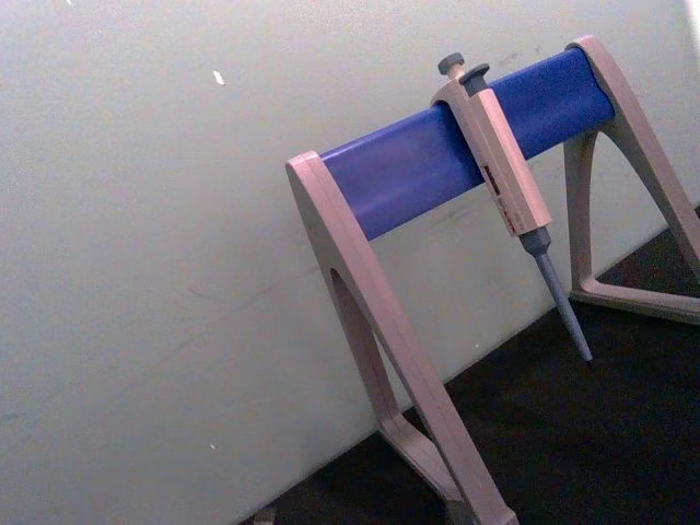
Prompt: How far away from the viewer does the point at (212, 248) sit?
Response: Approximately 36.0 centimeters

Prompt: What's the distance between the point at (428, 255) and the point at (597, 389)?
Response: Approximately 18.2 centimeters

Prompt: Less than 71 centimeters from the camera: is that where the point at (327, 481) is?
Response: Yes

